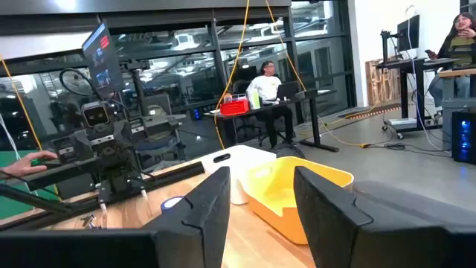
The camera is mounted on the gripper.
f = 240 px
1. How far across, left or right, is the orange bin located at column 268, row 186 from the jaws? Use a full sentence.
Laterally, the orange bin lies away from the gripper tips by 4.7 cm right.
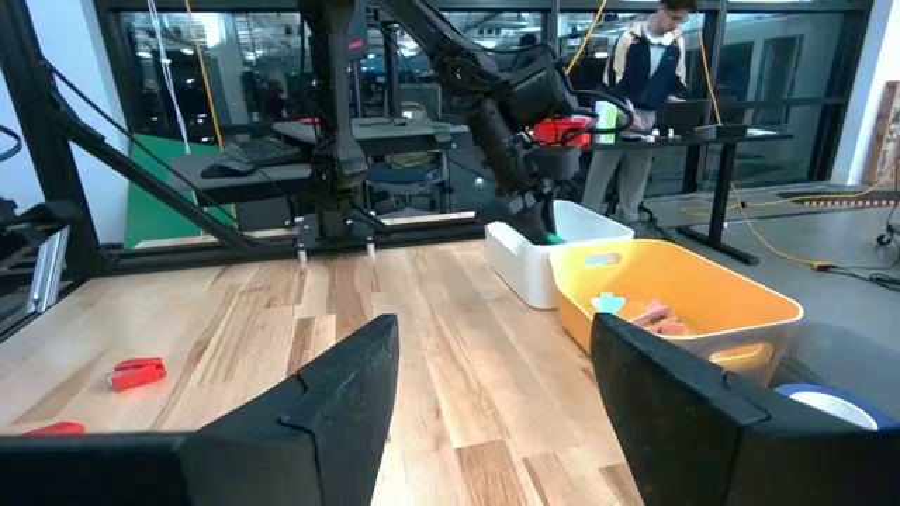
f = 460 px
2. How far across, left or right, is the orange bin located at column 733, row 301 from the jaws? Use a full sentence.
Laterally, the orange bin located at column 733, row 301 lies away from the gripper tips by 23.6 cm right.
